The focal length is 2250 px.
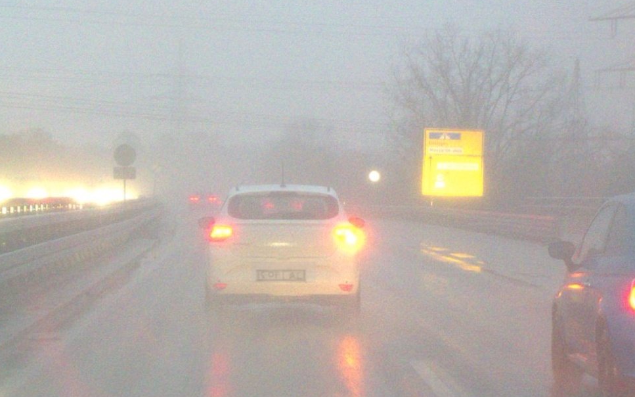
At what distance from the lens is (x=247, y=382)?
23.4 metres

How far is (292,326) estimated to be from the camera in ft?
76.9

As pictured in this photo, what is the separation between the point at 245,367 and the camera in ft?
77.0

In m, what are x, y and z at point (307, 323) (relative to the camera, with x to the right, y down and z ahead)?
(-0.10, 1.29, 23.42)

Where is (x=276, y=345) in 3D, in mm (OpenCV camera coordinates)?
(-421, 1518, 23414)

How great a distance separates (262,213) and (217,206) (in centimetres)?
49

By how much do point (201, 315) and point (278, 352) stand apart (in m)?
0.88

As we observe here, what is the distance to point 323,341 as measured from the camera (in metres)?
23.4

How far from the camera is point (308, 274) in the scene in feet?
76.7

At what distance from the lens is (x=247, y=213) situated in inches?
920

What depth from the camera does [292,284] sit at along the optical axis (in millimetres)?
23377

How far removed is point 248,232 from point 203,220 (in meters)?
0.49

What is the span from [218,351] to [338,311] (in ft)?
4.36

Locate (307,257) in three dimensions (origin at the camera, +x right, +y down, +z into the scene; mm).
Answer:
(-106, 614, 23433)

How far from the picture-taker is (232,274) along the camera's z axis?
23449 millimetres

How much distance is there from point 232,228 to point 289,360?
149 centimetres

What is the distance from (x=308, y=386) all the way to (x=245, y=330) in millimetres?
876

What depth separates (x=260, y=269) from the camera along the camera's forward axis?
77.0 feet
